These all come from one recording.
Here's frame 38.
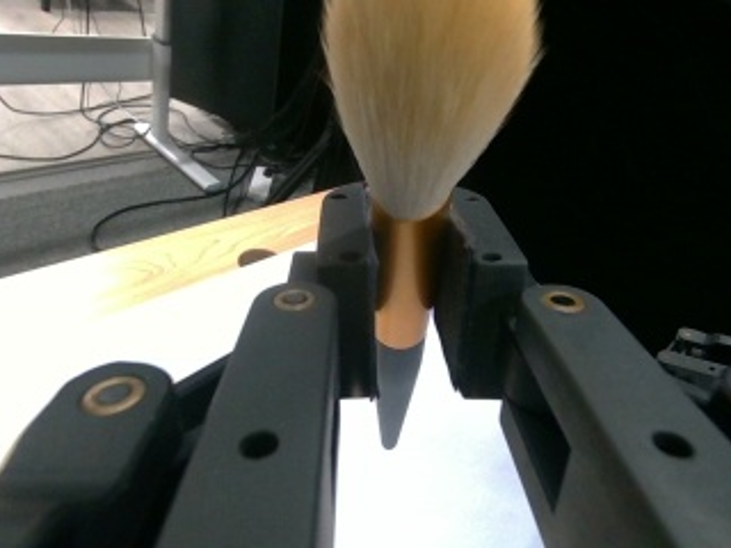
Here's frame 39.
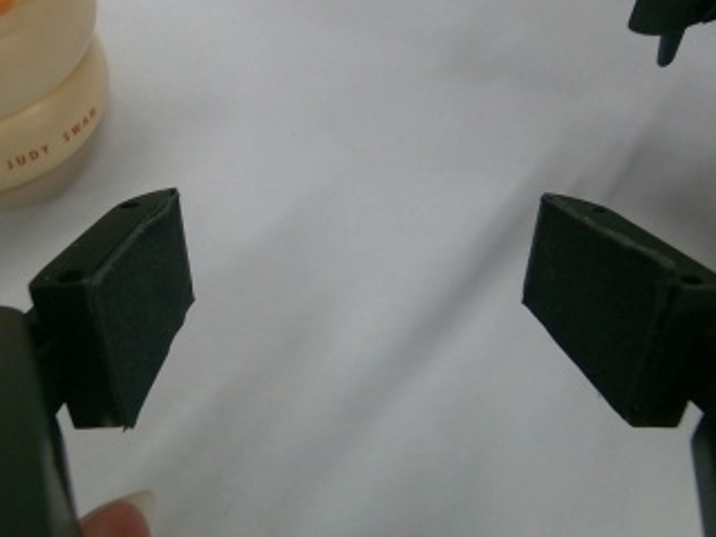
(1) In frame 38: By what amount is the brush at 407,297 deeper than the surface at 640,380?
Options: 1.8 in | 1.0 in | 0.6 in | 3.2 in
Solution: 1.8 in
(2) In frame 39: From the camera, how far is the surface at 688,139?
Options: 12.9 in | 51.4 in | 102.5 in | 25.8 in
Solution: 12.9 in
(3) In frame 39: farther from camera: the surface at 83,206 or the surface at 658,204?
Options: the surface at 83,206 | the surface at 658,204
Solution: the surface at 658,204
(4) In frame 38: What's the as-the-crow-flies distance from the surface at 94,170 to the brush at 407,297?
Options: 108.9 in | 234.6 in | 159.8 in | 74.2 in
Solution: 74.2 in
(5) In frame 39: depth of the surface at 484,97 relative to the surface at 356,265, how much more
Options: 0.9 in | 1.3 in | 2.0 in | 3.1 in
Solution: 3.1 in
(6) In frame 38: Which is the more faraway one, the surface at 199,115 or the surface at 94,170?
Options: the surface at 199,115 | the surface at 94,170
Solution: the surface at 199,115
